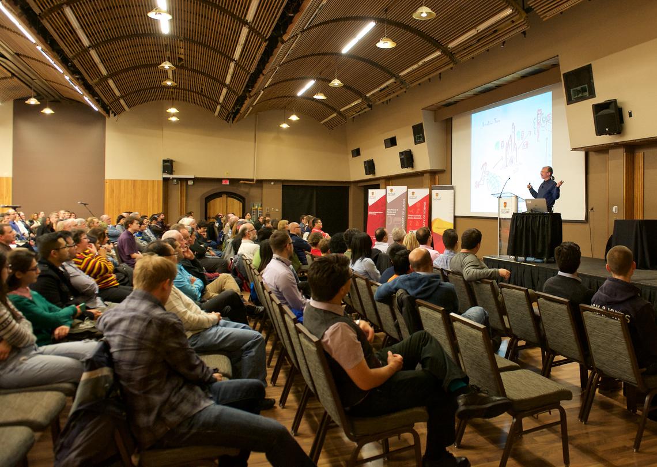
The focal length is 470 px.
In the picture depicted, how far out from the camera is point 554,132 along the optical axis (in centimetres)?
894

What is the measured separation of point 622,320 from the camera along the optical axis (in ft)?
8.95

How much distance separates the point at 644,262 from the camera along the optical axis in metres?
5.80

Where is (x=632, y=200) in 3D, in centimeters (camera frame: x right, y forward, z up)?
(491, 762, 53)

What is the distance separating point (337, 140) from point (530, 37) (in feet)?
33.3

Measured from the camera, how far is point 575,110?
25.6ft

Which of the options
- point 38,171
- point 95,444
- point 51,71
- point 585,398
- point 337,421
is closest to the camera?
point 95,444

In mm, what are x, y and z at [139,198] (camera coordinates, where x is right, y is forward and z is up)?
(-6520, 16281, 1204)

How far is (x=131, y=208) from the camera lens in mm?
16266

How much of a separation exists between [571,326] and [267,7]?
6882 millimetres

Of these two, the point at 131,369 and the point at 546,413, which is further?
the point at 546,413

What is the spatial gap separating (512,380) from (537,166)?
7.56 metres

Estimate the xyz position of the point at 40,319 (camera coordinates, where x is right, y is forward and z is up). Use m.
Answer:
(-1.86, 3.04, -0.55)

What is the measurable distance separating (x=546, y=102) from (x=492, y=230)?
304 centimetres

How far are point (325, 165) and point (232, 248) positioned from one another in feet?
35.6

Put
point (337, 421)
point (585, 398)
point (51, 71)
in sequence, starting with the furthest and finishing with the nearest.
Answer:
point (51, 71) > point (585, 398) > point (337, 421)

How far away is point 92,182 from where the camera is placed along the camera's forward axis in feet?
53.5

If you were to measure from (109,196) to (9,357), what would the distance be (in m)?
14.9

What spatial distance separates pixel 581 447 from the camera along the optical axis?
2850 millimetres

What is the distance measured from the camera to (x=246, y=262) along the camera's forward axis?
520 centimetres

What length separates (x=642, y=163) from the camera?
7.48 metres

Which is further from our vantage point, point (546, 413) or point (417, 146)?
point (417, 146)

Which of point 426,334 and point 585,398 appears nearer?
point 426,334
